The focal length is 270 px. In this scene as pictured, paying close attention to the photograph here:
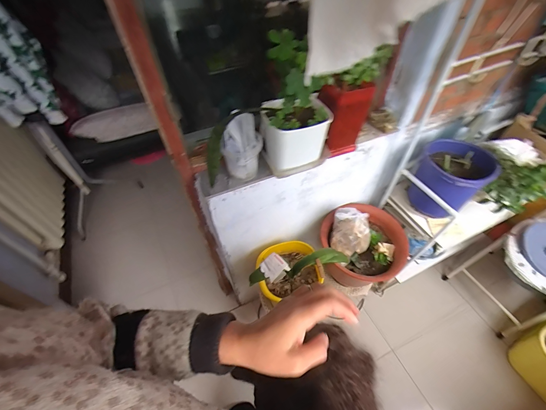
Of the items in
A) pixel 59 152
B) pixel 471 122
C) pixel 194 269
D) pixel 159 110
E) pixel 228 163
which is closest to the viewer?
pixel 159 110

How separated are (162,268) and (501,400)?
1834 mm

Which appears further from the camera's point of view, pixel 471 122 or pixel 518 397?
pixel 518 397

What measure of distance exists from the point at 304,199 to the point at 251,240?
24.6cm

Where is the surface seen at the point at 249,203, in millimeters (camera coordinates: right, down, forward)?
(-72, -6, 824)

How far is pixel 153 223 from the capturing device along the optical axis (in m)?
1.729

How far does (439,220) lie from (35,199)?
68.32 inches

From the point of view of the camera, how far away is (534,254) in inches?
45.07

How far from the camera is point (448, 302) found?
1.487 meters

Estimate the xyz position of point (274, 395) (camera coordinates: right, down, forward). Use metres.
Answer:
(0.003, 0.570, 0.796)

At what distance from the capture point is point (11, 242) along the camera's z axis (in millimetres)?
1065

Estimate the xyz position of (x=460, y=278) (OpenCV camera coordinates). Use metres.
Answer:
(1.098, 0.428, 1.550)

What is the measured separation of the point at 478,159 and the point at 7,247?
177.8 centimetres

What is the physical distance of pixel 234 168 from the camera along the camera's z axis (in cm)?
69.4

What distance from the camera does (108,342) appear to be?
300 mm

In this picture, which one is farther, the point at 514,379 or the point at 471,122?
the point at 514,379

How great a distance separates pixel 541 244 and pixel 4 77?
212.8 centimetres

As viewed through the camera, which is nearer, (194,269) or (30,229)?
(30,229)

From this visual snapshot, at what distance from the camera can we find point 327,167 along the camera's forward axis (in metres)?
0.877

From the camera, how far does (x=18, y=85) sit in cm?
89.4

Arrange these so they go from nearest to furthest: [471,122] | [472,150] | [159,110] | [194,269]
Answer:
[159,110], [472,150], [471,122], [194,269]

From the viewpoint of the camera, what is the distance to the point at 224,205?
776 millimetres

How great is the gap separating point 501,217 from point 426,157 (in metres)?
0.480
